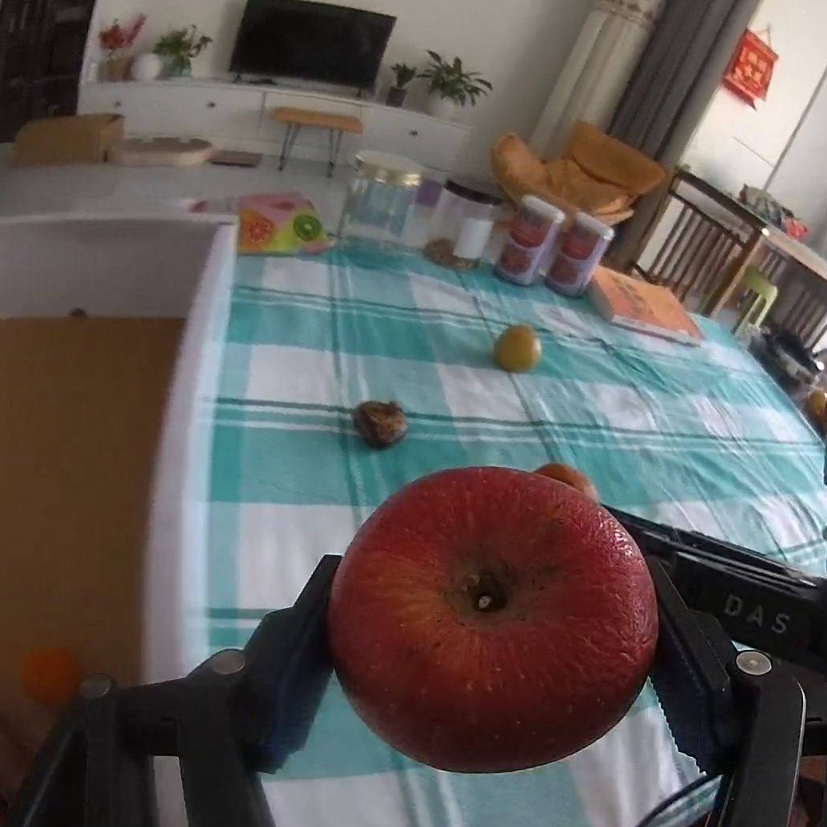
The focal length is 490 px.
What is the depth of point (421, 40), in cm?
212.0
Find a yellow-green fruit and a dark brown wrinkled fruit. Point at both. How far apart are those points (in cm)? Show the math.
Yellow-green fruit: pixel (518, 346), depth ≈ 49.6 cm
Dark brown wrinkled fruit: pixel (380, 422), depth ≈ 36.0 cm
Gap across the image ≈ 13.7 cm
Depth gap = 49.6 − 36.0 = 13.6 cm
Straight-line distance = √(gap across the image² + depth gap²) = √(13.7² + 13.6²) = 19.3 cm
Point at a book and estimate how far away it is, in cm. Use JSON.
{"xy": [646, 306], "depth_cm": 75.4}
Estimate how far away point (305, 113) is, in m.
2.051
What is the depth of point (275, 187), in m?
1.938
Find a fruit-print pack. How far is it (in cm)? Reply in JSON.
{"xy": [278, 227], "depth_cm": 50.7}
